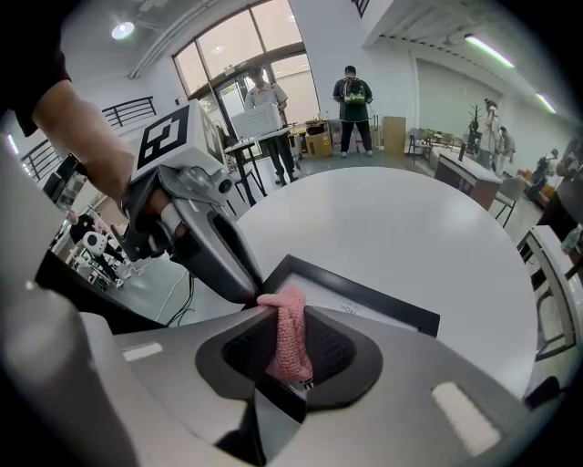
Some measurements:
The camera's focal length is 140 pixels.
farther from lens, the spot at (389, 159) or the spot at (258, 253) ... the spot at (389, 159)
farther from lens, the spot at (410, 299) or the spot at (329, 162) ... the spot at (329, 162)
farther from lens, the spot at (330, 267) or the spot at (374, 293) ... the spot at (330, 267)
distance camera to the spot at (368, 159) ... 222.2 centimetres
est. distance the spot at (330, 267) to the spot at (368, 159) ... 296.1 centimetres
